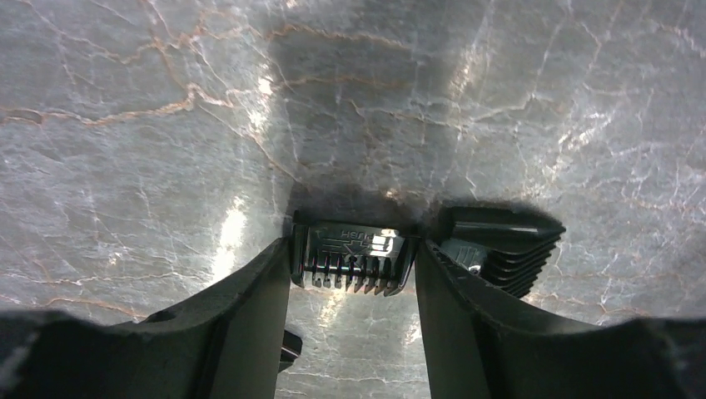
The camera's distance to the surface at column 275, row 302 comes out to 0.11 m.
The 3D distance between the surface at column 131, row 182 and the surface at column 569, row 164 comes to 0.16 m.
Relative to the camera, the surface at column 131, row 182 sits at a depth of 0.13 m.
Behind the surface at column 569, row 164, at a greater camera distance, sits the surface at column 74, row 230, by 0.02 m.
